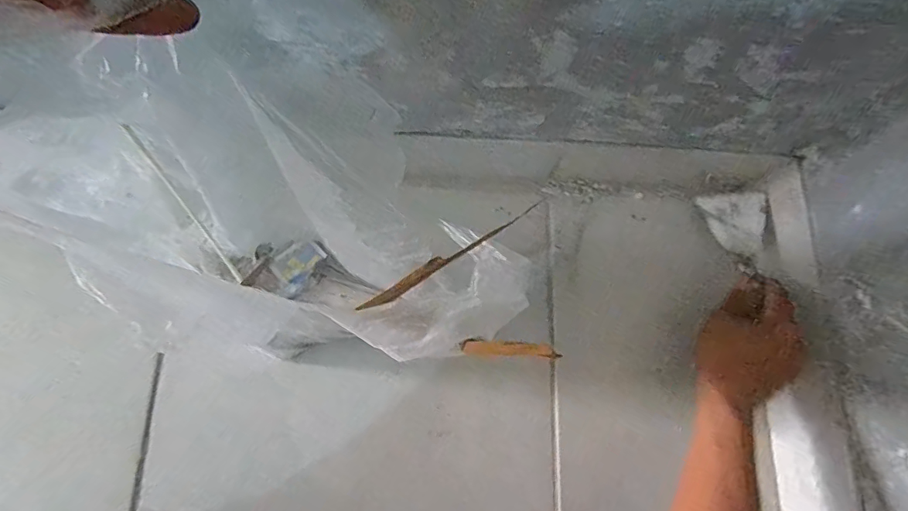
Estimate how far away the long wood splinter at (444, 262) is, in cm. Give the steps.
Edge pixels: (369, 308), (535, 202)
Real size ≈ 12.2 cm
Size in pixels = √((535 − 369)² + (308 − 202)²) = 197 px
Focal length ≈ 470 px
Distance from the camera = focal length × real size / size in pixels = 470 × 12.2 / 197 = 29.1 cm
